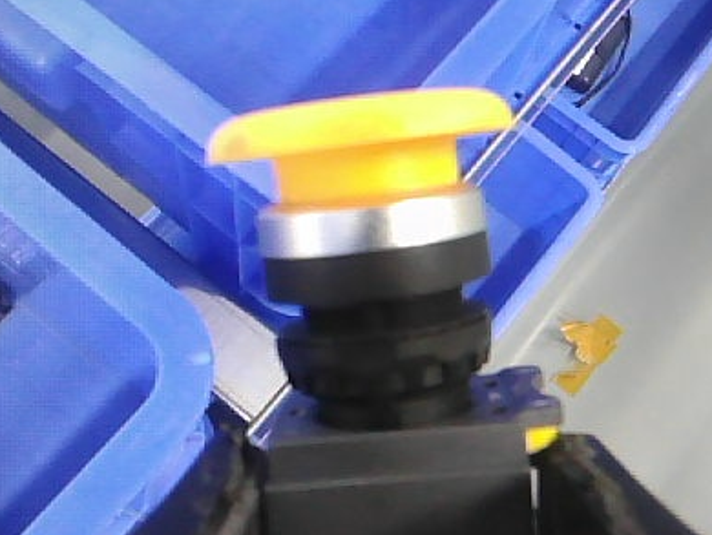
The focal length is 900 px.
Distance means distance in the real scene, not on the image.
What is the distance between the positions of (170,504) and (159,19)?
40.3 centimetres

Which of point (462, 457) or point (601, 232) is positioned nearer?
point (462, 457)

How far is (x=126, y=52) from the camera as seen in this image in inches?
11.16

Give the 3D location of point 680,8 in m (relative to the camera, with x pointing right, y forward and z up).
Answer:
(0.410, 1.137, 0.327)

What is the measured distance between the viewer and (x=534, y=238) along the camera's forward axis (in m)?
1.020

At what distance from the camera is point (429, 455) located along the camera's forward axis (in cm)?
10.4

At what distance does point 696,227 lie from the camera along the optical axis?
4.067ft

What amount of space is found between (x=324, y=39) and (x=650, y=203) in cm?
89.5

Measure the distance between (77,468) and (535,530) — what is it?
31.8 cm

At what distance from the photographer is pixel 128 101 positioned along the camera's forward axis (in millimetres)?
292

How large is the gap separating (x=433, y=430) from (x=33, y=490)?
0.319 meters

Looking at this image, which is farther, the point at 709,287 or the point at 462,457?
the point at 709,287

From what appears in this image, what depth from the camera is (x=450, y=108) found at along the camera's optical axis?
0.105m

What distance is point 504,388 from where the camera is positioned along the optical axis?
0.117 metres

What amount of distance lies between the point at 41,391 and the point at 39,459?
2.9 cm

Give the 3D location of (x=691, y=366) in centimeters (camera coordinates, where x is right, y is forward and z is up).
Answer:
(43.8, 115.8, -12.9)

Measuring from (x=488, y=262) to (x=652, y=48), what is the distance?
1096 mm

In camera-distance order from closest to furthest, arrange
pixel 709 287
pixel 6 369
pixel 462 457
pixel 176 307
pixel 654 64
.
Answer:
pixel 462 457 < pixel 176 307 < pixel 6 369 < pixel 654 64 < pixel 709 287

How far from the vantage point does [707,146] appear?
1.291 metres

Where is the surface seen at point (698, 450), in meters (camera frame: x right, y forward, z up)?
(0.432, 1.114, -0.230)

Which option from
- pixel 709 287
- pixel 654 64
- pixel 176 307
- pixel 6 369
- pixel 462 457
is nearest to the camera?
pixel 462 457

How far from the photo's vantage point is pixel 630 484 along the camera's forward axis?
0.312 feet

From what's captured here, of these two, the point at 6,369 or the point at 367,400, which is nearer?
the point at 367,400
